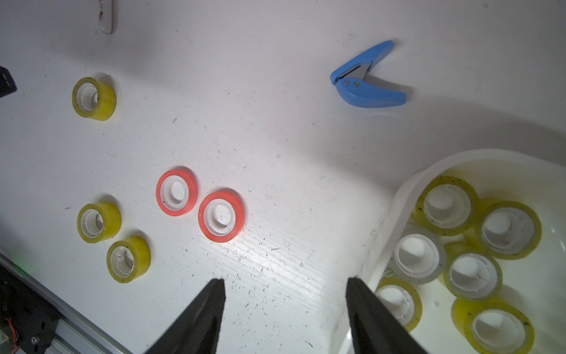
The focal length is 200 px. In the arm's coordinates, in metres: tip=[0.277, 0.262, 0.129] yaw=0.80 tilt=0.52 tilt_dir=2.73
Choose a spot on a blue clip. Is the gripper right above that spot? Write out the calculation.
Blue clip: pixel (360, 93)
Spot straight below the gripper: (305, 229)
Offset right in the image ≈ 0.051 m
Offset up in the image ≈ 0.120 m
Image right, in the arm's axes = (cos(yaw), sin(yaw)) = (cos(0.80), sin(0.80)) = (0.697, 0.717)
Image up, in the arm's axes = (-sin(yaw), cos(yaw)) = (-0.717, 0.697)
Move = offset right · image right + offset up · image up = 0.051 · (0.697, 0.717) + 0.120 · (-0.717, 0.697) = (-0.050, 0.120) m
Target = tip + move = (0.277, 0.262) + (-0.050, 0.120) = (0.227, 0.382) m
Length of the move = √((-0.050)² + 0.120²) = 0.130 m
Lined up (within 0.02 m)? 0.130 ≥ 0.02, so no
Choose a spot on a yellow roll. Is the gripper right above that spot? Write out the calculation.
Yellow roll: pixel (93, 93)
Spot straight below the gripper: (305, 229)
Offset right in the image ≈ -0.279 m
Offset up in the image ≈ 0.153 m
Image right, in the arm's axes = (cos(yaw), sin(yaw)) = (cos(0.80), sin(0.80)) = (0.697, 0.717)
Image up, in the arm's axes = (-sin(yaw), cos(yaw)) = (-0.717, 0.697)
Move = offset right · image right + offset up · image up = -0.279 · (0.697, 0.717) + 0.153 · (-0.717, 0.697) = (-0.304, -0.093) m
Target = tip + move = (0.277, 0.262) + (-0.304, -0.093) = (-0.027, 0.169) m
Length of the move = √((-0.304)² + (-0.093)²) = 0.318 m
Lined up (within 0.02 m)? 0.318 ≥ 0.02, so no
